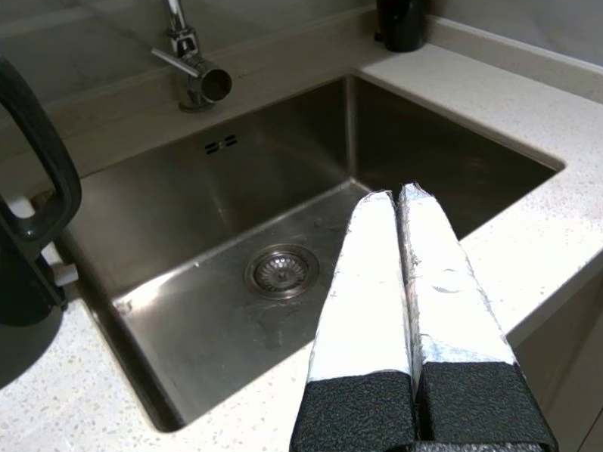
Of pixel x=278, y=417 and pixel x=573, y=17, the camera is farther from pixel x=573, y=17.
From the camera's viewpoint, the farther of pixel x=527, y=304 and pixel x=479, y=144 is pixel x=479, y=144.
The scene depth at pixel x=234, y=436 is 0.341 m.
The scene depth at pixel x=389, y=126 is 0.791 m.
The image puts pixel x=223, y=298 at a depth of 0.746 m.
